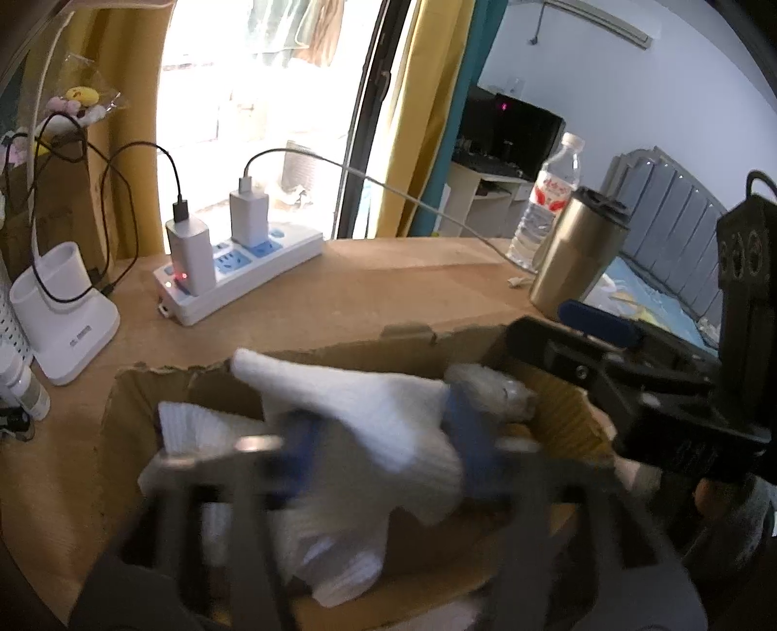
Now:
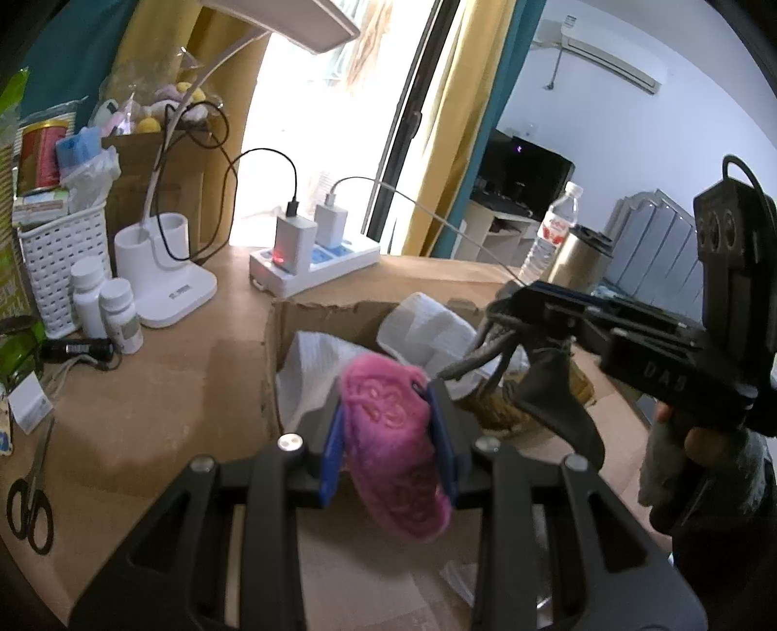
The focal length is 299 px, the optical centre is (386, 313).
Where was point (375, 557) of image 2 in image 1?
out of view
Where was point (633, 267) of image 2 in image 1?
[633, 227]
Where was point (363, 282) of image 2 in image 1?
[298, 285]
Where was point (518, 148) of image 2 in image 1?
[503, 106]
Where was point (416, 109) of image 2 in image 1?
[384, 69]
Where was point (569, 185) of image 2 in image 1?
[567, 137]
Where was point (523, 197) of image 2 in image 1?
[512, 157]
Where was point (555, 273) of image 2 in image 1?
[555, 251]
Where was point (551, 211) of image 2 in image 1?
[546, 170]
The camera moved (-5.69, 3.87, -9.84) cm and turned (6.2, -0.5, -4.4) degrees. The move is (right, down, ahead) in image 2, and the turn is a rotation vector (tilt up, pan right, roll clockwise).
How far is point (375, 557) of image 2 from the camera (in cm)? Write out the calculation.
In image 1: out of view, so can't triangulate
Estimated depth ≈ 13.6 cm
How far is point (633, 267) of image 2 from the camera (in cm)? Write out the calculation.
In image 1: (633, 227)
Lens distortion: too large to triangulate
Estimated depth ≈ 155.6 cm
